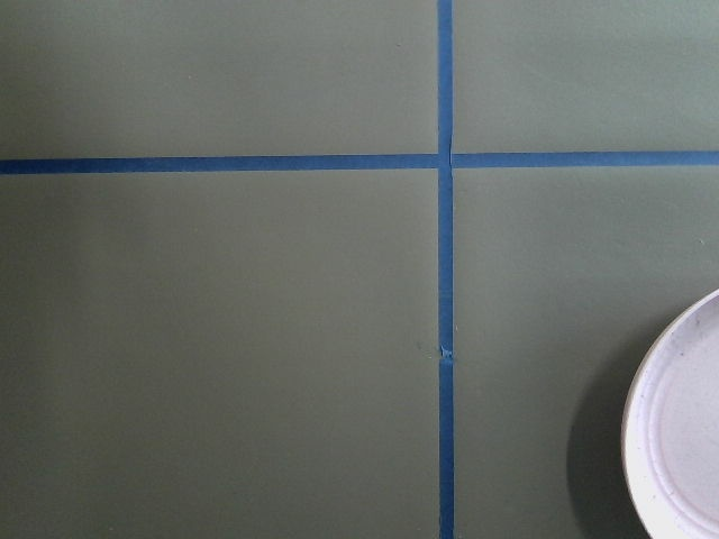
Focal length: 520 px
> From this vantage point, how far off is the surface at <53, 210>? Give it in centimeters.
37 cm
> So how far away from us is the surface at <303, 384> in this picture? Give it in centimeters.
37 cm
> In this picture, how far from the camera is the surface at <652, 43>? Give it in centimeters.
36 cm
